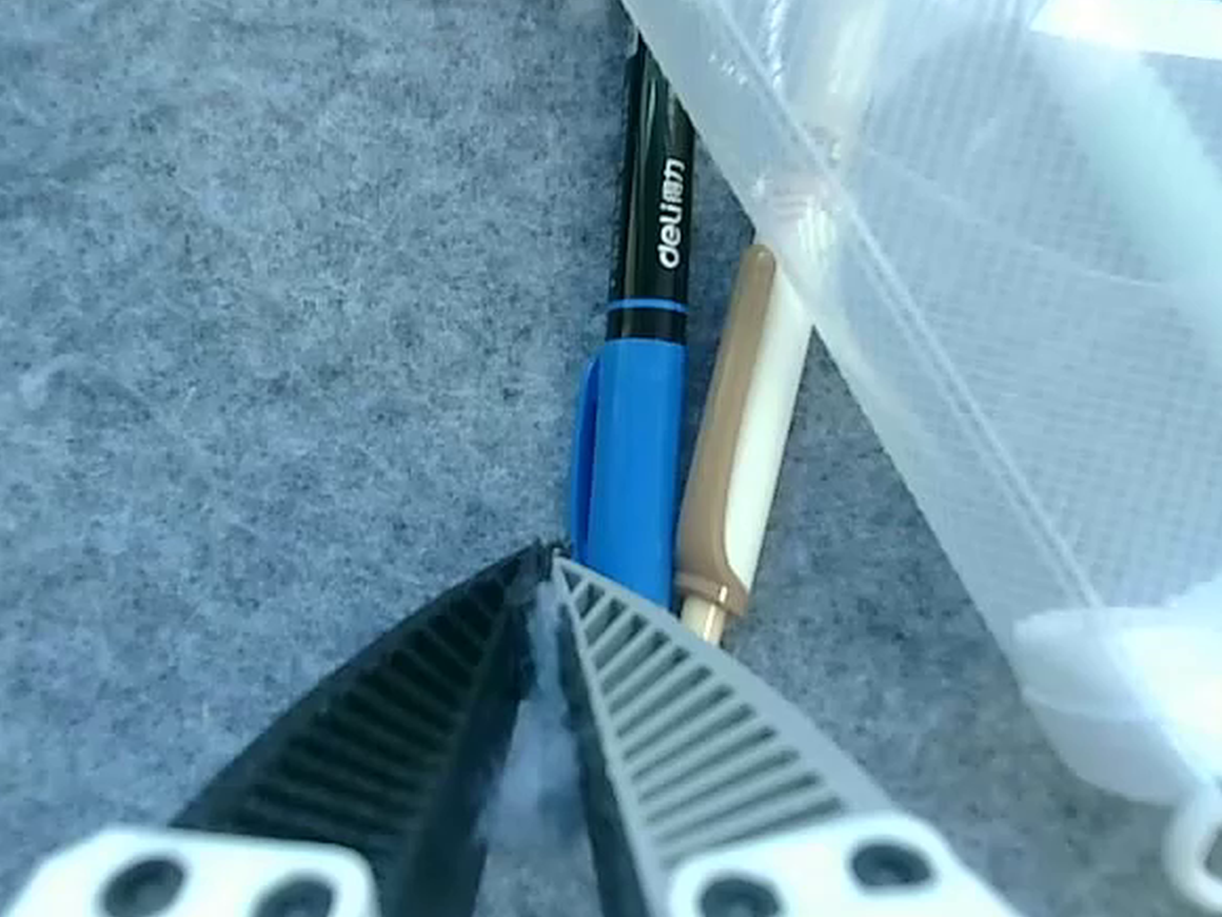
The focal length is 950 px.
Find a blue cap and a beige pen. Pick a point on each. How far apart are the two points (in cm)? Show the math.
Blue cap: pixel (633, 428), depth ≈ 12.9 cm
Beige pen: pixel (740, 454), depth ≈ 12.7 cm
Gap across the image ≈ 1.5 cm
Depth gap = 12.9 - 12.7 = 0.2 cm
Distance = √(gap across the image² + depth gap²) = √(1.5² + 0.2²) = 1.5 cm
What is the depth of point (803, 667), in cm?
13.2
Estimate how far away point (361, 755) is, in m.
0.092
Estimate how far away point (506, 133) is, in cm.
14.2
